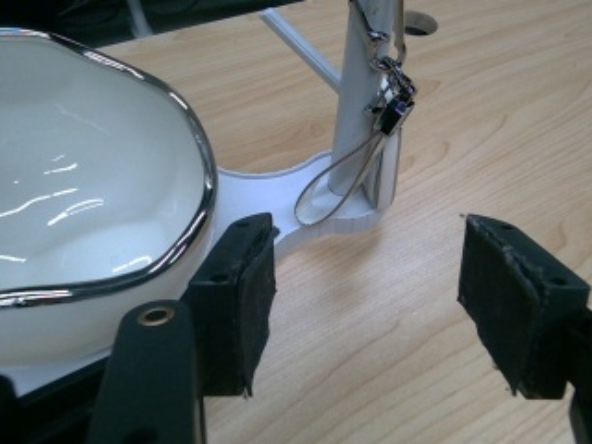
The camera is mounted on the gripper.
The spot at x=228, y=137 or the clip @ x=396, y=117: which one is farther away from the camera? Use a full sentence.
Ranking the spot at x=228, y=137 and the clip @ x=396, y=117 by depth, the farther comes out as the spot at x=228, y=137.
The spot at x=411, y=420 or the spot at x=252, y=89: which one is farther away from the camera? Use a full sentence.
Ranking the spot at x=411, y=420 and the spot at x=252, y=89 by depth, the farther comes out as the spot at x=252, y=89.
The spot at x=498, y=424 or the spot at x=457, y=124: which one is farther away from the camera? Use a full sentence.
Ranking the spot at x=498, y=424 and the spot at x=457, y=124 by depth, the farther comes out as the spot at x=457, y=124.
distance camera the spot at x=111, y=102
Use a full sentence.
The distance from the camera to the spot at x=111, y=102 comes out to 7.7 in.
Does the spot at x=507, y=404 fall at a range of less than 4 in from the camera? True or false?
false
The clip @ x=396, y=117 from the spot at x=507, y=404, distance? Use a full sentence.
The distance of the clip @ x=396, y=117 from the spot at x=507, y=404 is about 5.8 in.
